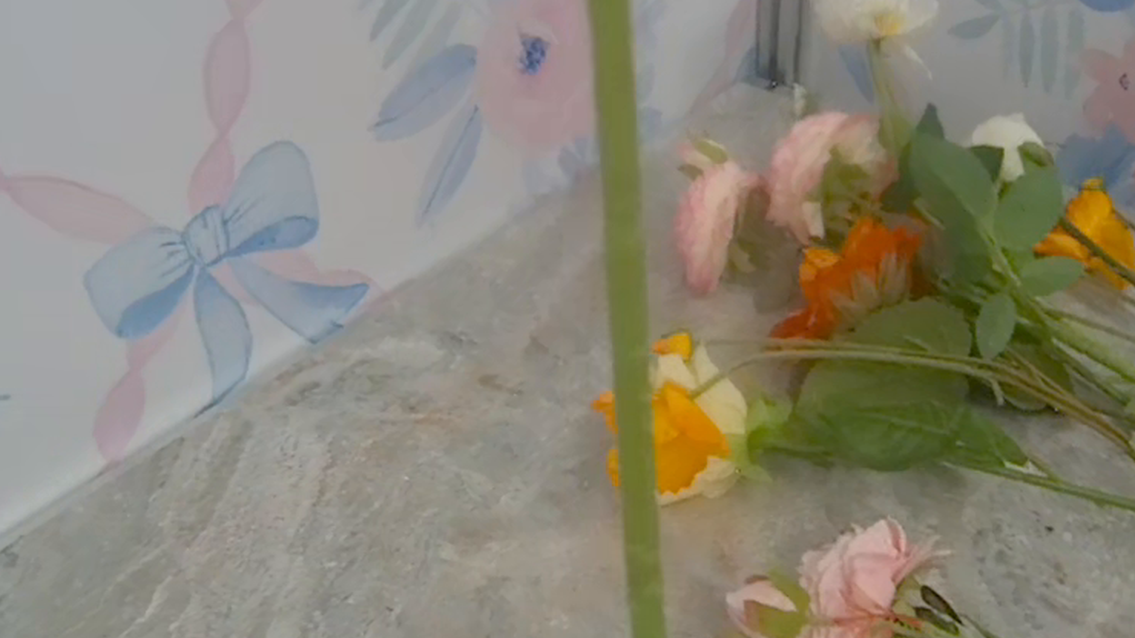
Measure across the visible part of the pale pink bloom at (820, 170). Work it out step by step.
Real size ≈ 7.2 cm
Endpoints: (769, 209), (876, 128)
Size in the image = √((876 − 769)² + (209 − 128)²) = 134 px
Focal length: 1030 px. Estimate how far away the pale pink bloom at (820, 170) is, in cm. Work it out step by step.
Depth = focal length × real size ÷ size in the image = 1030 × 7.2 ÷ 134 = 55.3 cm
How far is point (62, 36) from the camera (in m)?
0.486
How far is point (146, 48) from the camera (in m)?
0.515
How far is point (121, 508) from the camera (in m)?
0.542
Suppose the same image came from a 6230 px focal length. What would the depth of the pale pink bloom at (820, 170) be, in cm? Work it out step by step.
Depth = focal length × real size ÷ size in the image = 6230 × 7.2 ÷ 134 = 334.7 cm
